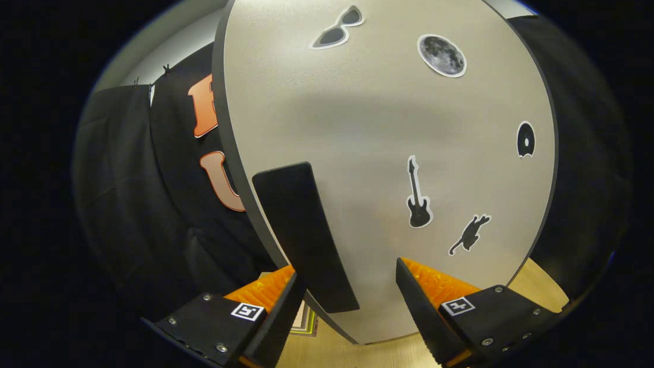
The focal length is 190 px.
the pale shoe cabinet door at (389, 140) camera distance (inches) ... 5
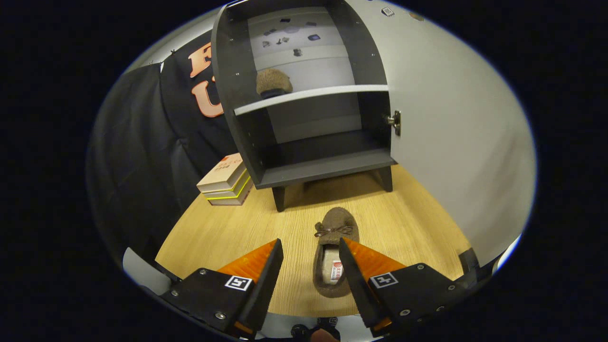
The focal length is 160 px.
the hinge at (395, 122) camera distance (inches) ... 9
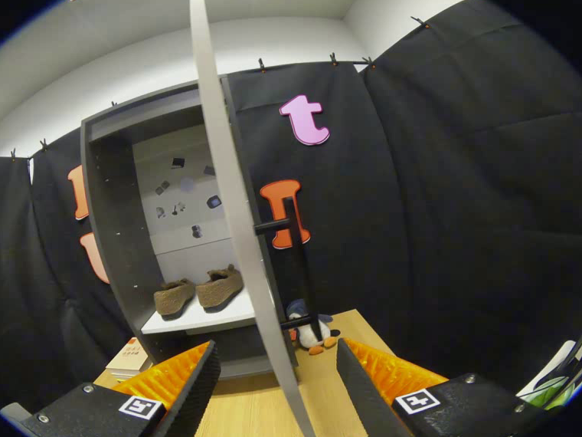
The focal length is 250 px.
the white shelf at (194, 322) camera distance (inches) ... 19
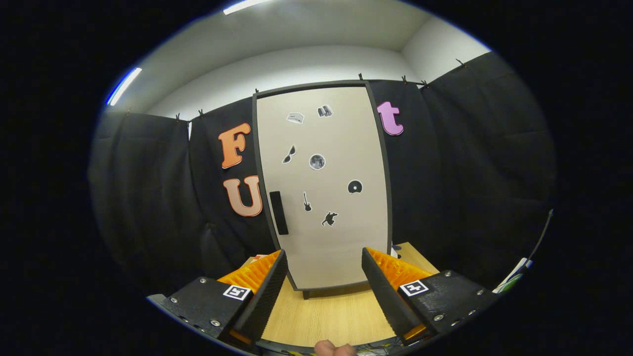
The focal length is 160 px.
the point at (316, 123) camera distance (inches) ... 16
